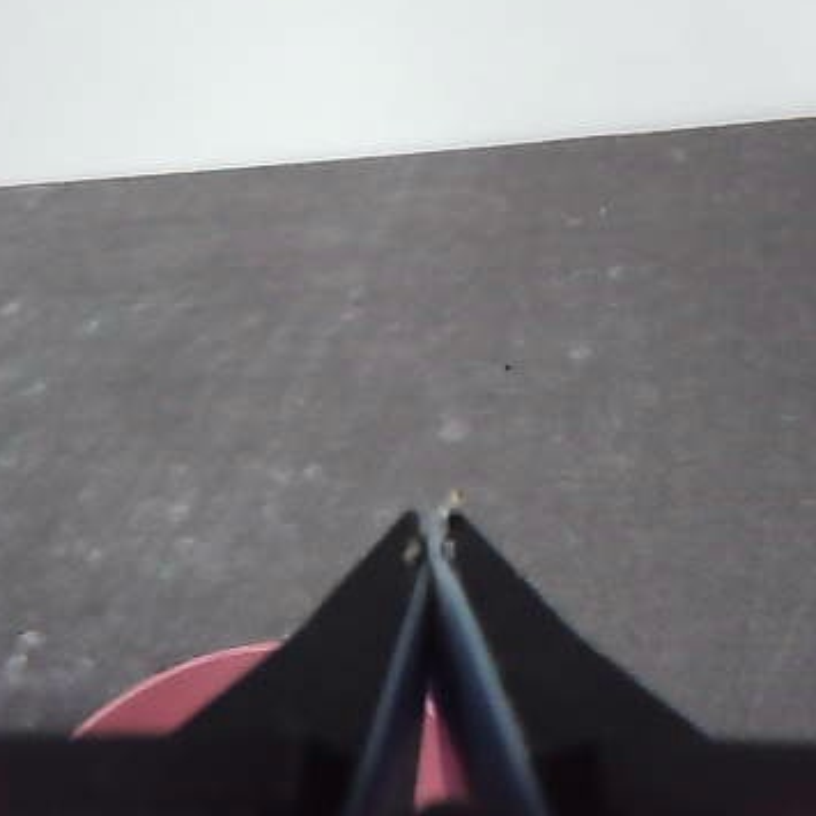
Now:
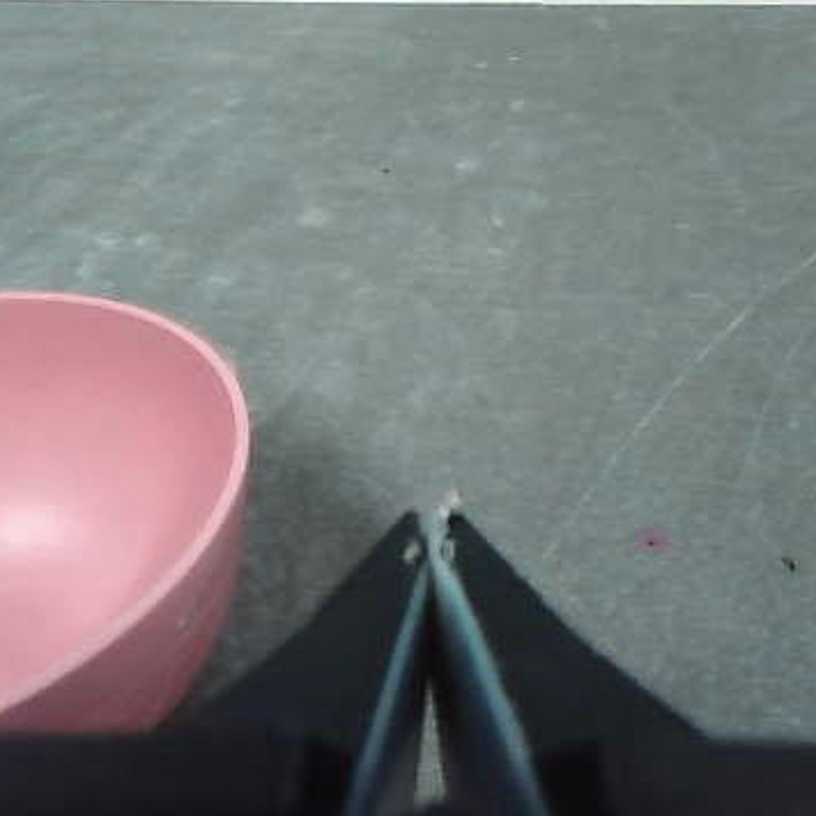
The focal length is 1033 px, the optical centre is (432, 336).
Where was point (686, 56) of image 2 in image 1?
[765, 192]
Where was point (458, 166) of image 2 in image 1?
[572, 355]
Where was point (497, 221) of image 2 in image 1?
[617, 423]
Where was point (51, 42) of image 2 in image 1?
[182, 231]
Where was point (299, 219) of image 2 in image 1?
[441, 434]
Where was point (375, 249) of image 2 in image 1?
[514, 466]
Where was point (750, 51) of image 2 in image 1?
out of view
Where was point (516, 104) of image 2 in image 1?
[613, 271]
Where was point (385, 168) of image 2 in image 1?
[506, 365]
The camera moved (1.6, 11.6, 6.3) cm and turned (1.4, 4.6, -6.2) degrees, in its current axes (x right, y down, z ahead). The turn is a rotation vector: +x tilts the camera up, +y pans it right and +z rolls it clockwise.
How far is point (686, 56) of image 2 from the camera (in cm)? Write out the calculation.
In image 1: (765, 192)
Lens distortion: small
With the camera's turn undone = (765, 192) rotated by (-1.4, -4.6, 6.2) degrees = (687, 252)
Shift in y = 252 − 56 = 196 px
Pixels from centre = 252 − 336 = -84 px
Depth = (focal length × move down − pixels from centre × move ahead) / shift = (1033 × 11.6 − (-84) × 6.3) / 196 = (11982.8 − (-529.2)) / 196 = 12512 / 196 = 63.8 cm
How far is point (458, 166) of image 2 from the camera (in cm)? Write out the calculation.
In image 1: (572, 355)
Lens distortion: small
With the camera's turn undone = (572, 355) rotated by (-1.4, -4.6, 6.2) degrees = (484, 390)
Shift in y = 390 − 166 = 224 px
Pixels from centre = 390 − 336 = 54 px
Depth = (focal length × move down − pixels from centre × move ahead) / shift = (1033 × 11.6 − 54 × 6.3) / 224 = (11982.8 − 340.2) / 224 = 11642.6 / 224 = 52.0 cm
